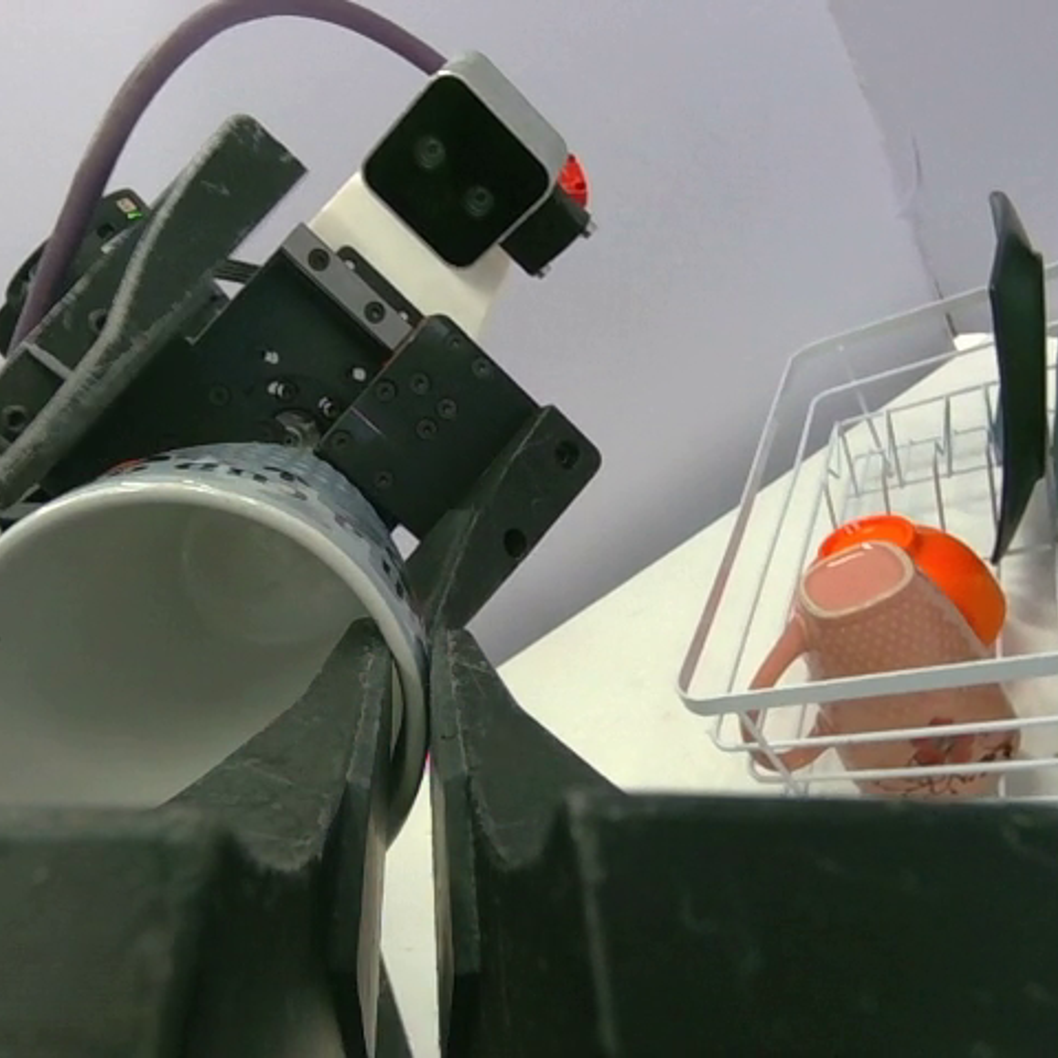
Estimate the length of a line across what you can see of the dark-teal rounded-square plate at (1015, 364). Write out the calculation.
Physical span ≈ 16.5 cm
Edge pixels: (1018, 212), (1020, 521)
Span in pixels = √((1020 − 1018)² + (521 − 212)²) = 309 px
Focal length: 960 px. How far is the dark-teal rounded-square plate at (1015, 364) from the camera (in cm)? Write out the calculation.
Depth = focal length × physical span ÷ span in pixels = 960 × 16.5 ÷ 309 = 51.3 cm
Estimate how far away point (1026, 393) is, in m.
0.474
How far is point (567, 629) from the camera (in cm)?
80.4
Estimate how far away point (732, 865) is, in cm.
3.2
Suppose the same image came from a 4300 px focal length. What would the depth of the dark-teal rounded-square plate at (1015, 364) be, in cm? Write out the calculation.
Depth = focal length × physical span ÷ span in pixels = 4300 × 16.5 ÷ 309 = 229.6 cm
